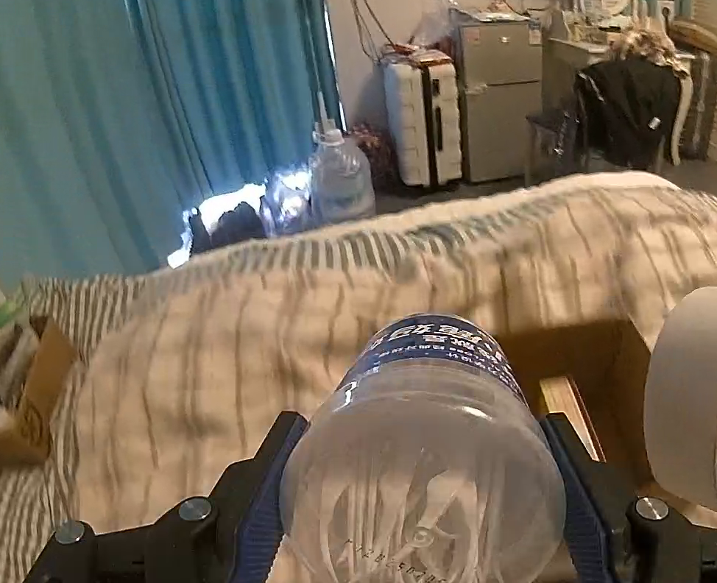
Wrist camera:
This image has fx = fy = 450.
Please tell me the depth of the bed at (263,332) as seen from the camera.
=> 0.45 meters
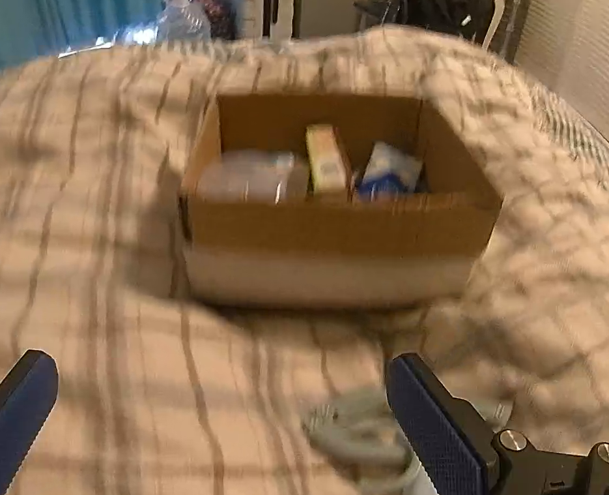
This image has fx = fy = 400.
Please tell me the depth of the checked bedspread at (107,317) as seen from the camera.
=> 0.22 meters
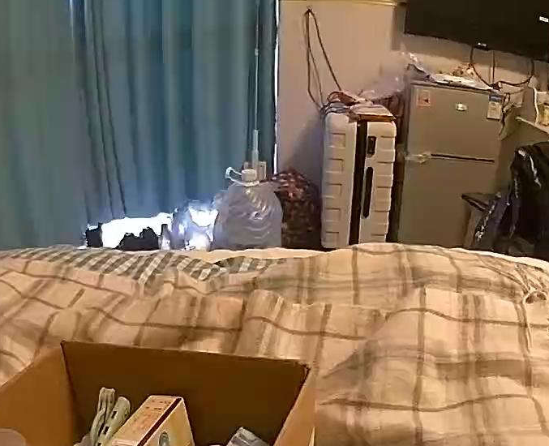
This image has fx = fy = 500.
Please tell me the depth of the surface at (469,160) as seen from the camera.
=> 2.01 meters
